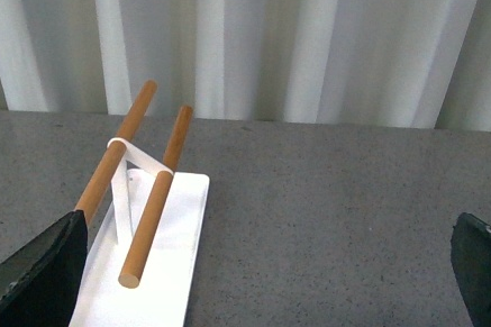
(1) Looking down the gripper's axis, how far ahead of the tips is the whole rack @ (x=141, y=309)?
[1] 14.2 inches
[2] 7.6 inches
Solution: [2]
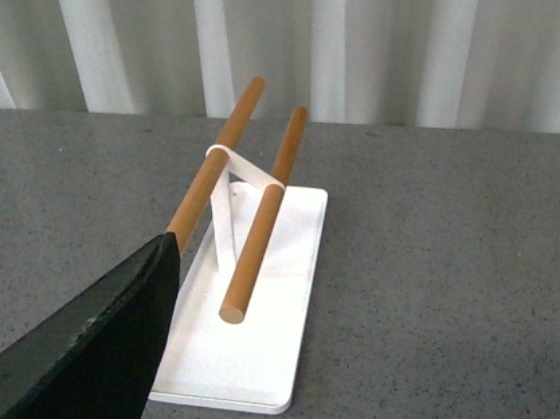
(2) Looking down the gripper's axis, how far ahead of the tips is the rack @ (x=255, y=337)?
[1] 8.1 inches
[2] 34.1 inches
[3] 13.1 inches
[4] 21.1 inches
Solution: [1]
